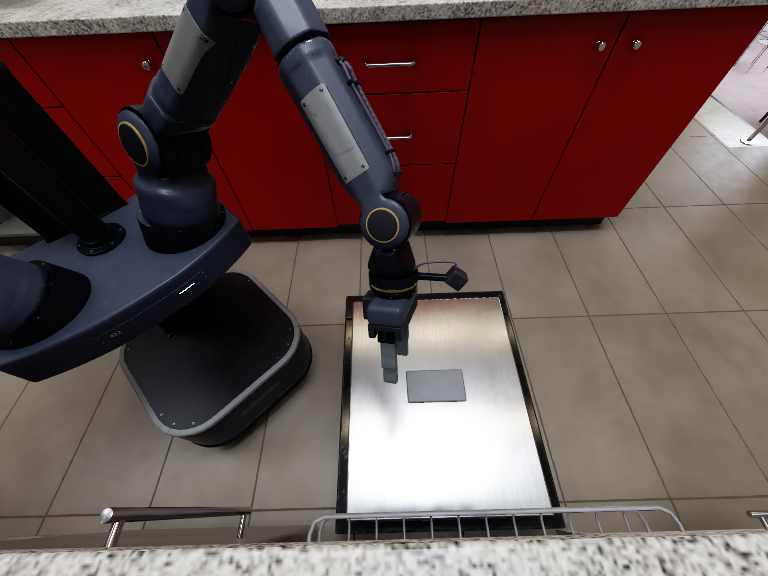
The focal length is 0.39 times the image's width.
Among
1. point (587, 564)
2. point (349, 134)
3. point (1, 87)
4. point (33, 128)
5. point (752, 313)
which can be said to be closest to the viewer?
point (587, 564)

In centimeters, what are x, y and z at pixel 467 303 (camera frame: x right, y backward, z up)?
(30.4, -115.1, -5.6)

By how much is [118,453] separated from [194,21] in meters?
1.289

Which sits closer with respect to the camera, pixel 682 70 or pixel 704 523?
pixel 704 523

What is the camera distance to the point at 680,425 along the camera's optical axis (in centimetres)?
105.7

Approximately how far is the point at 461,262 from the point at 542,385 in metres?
0.614

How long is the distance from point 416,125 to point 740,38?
94.1cm

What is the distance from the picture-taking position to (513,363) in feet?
3.371

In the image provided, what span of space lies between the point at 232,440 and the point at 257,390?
0.215 meters

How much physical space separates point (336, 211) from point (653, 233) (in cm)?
153.3

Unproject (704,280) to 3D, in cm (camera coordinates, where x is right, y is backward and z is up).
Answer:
(139.8, -138.1, 3.3)

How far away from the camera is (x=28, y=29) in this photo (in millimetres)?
839

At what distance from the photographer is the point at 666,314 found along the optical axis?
1.294m

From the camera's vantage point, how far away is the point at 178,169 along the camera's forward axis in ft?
1.854

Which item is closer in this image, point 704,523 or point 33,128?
point 33,128

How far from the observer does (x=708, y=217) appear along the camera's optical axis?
159.5cm

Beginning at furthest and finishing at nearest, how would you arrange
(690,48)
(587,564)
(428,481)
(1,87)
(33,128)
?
(690,48) > (428,481) > (33,128) > (1,87) > (587,564)

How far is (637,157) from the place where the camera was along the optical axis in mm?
1217

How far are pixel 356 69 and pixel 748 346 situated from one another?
68.19 inches

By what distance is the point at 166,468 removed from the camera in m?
1.028

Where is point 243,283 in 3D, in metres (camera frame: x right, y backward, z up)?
(-0.501, -1.129, 0.016)

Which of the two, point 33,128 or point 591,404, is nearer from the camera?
point 33,128

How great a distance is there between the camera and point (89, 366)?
1236 millimetres
